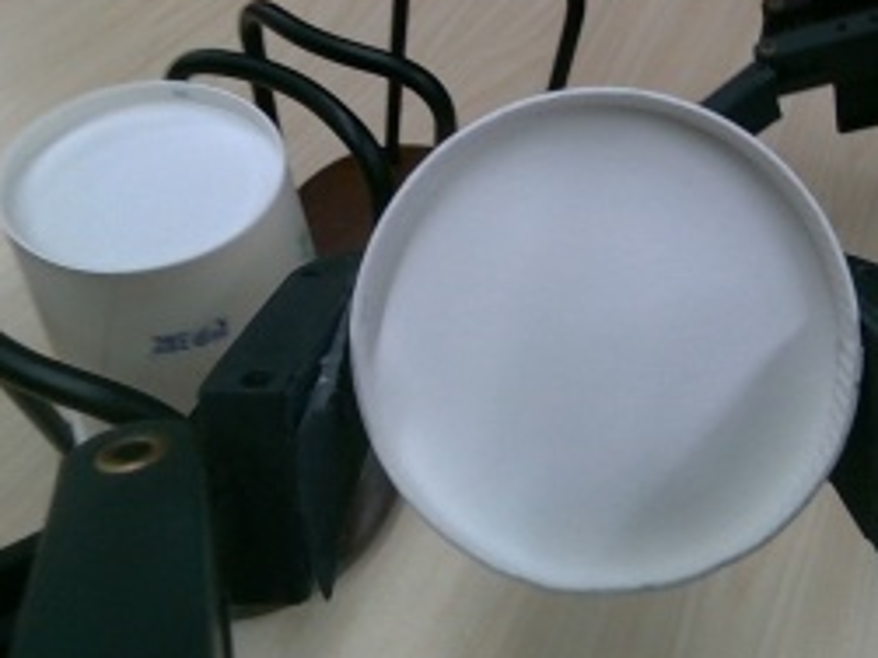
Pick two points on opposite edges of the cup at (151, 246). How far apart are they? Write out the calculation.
True size ≈ 5.1 cm
Opposite edges: (34, 293), (290, 191)
Size in the image = √((290 − 34)² + (293 − 191)²) = 276 px
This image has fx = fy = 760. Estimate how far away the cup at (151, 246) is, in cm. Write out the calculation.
Depth = focal length × true size ÷ size in the image = 760 × 5.1 ÷ 276 = 14.0 cm
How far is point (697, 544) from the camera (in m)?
0.079
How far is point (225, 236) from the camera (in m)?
0.139
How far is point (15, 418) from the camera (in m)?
0.249
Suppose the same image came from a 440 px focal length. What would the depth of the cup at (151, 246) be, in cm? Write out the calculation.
Depth = focal length × true size ÷ size in the image = 440 × 5.1 ÷ 276 = 8.1 cm
